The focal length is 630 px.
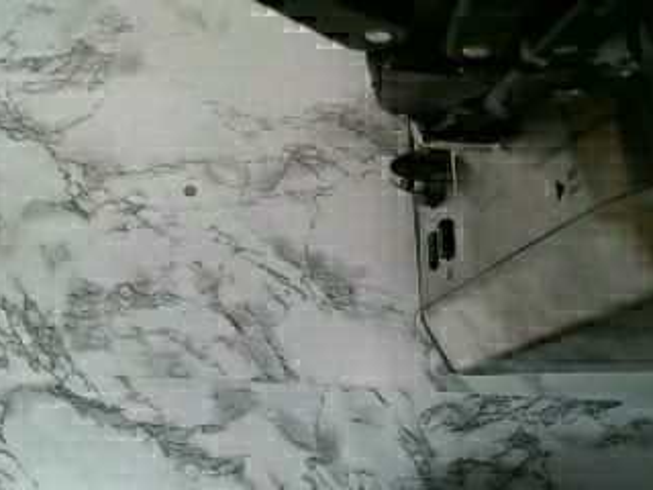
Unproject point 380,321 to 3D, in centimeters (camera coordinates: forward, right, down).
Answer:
(29.6, 2.5, 3.6)

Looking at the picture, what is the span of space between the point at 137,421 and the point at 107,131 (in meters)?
0.135

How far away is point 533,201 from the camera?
0.590 feet

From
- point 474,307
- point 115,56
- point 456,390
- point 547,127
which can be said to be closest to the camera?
point 547,127

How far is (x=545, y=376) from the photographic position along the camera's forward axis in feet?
0.987

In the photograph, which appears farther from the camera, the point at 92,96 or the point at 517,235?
the point at 92,96

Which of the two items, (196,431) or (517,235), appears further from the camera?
(196,431)

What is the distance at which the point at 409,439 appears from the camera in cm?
28.3

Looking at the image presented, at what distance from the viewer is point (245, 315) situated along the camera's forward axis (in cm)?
28.7

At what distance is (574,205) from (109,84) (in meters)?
0.235

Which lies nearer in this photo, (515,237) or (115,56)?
(515,237)

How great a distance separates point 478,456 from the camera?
11.22 inches

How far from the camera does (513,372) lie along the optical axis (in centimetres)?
29.8

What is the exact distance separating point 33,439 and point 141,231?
0.097m

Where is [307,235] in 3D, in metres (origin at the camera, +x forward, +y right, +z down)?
(0.303, -0.009, -0.004)

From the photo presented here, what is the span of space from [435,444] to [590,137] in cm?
17.1

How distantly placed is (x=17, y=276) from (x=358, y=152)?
0.168 metres

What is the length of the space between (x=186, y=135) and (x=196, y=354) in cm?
10.6

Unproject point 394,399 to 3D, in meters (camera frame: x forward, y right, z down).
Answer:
(0.287, 0.031, 0.070)

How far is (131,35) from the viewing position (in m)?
0.319

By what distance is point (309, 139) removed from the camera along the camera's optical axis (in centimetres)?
31.7

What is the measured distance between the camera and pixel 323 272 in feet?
0.980

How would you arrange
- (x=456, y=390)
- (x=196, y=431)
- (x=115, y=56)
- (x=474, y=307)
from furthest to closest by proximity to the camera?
(x=115, y=56), (x=456, y=390), (x=196, y=431), (x=474, y=307)
